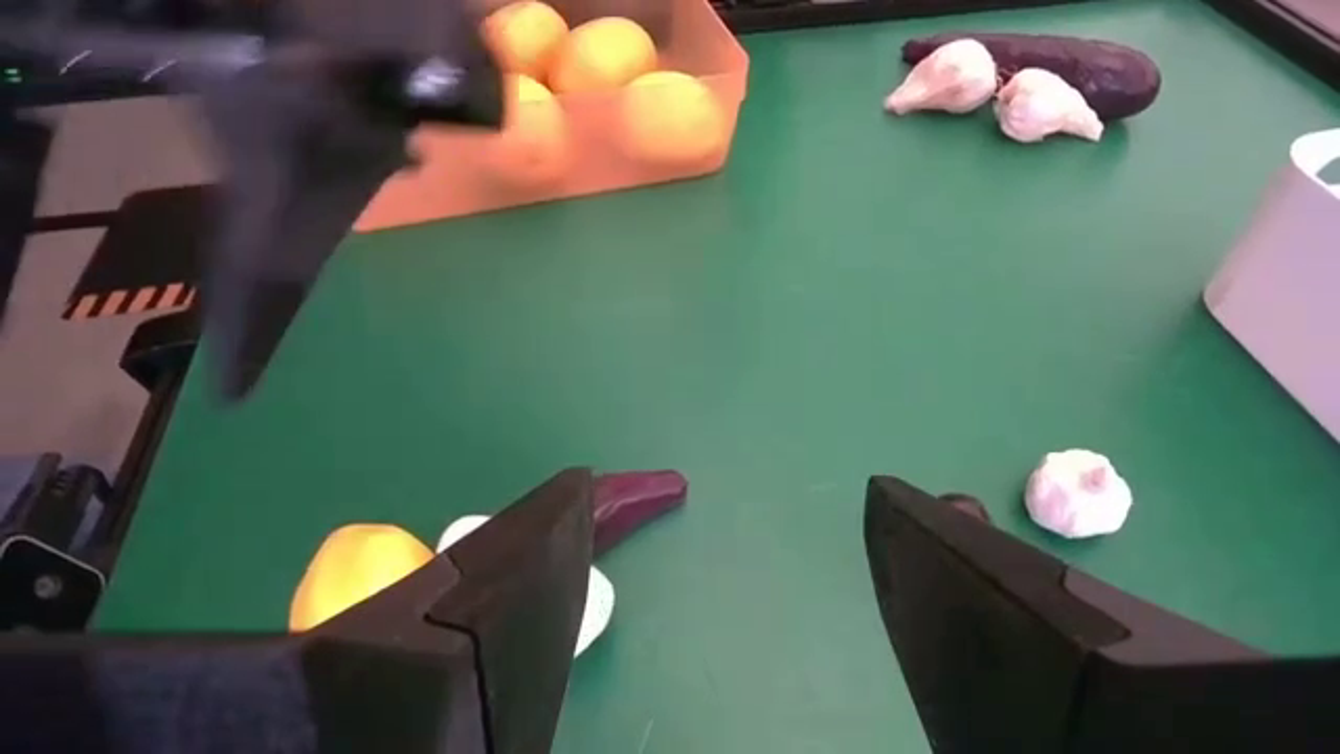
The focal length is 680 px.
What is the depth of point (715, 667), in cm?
23.8
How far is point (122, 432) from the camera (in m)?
0.31
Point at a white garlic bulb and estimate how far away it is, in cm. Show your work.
Location: (947, 84)
Opposite edges: (906, 78), (994, 75)
Span in the image = √((994 - 906)² + (78 - 75)²) = 88 px
Actual span ≈ 5.3 cm
Depth = focal length × actual span / span in the image = 680 × 5.3 / 88 = 41.0 cm
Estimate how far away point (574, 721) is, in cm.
22.9
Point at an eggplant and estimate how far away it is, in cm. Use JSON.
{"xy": [1114, 74], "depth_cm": 41.8}
